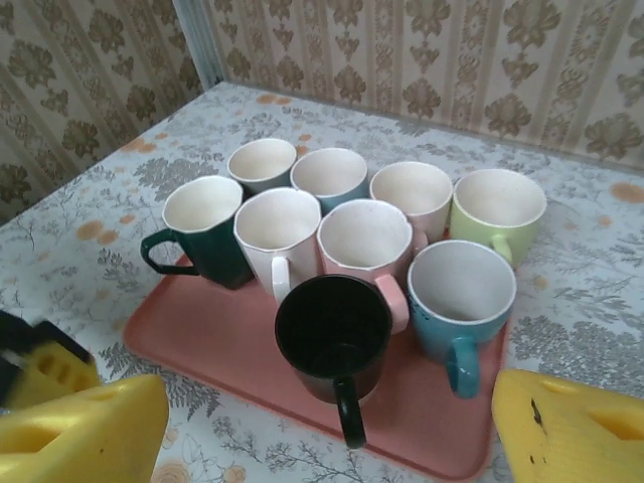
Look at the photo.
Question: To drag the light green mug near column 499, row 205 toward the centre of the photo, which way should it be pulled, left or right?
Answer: Left.

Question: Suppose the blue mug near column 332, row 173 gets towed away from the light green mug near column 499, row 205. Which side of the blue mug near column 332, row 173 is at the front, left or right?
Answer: Left.

